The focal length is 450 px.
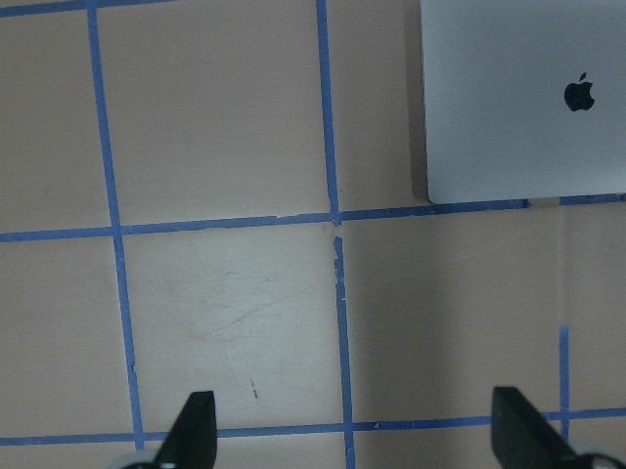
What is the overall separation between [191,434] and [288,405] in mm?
419

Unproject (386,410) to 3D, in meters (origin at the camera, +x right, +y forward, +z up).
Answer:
(0.080, 0.512, -0.197)

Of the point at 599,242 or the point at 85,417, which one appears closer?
the point at 599,242

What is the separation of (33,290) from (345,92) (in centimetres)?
40.9

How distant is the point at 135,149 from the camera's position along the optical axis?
488 millimetres

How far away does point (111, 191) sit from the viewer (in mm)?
493

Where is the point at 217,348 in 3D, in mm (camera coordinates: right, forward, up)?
(-110, 510, -126)

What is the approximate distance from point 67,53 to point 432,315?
1.582 feet

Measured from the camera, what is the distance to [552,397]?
50.4 cm

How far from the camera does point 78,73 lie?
480 millimetres

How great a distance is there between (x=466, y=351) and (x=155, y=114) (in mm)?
424

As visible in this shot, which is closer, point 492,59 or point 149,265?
point 492,59

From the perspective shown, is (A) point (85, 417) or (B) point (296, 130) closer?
(B) point (296, 130)

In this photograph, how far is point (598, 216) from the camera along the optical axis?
18.93 inches

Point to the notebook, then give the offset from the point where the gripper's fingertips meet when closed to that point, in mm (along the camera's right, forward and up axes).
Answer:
[523, 98], offset (200, 303, 199)

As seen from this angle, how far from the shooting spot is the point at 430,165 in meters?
0.47

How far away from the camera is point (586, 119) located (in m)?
0.46

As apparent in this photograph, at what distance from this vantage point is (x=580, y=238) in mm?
484
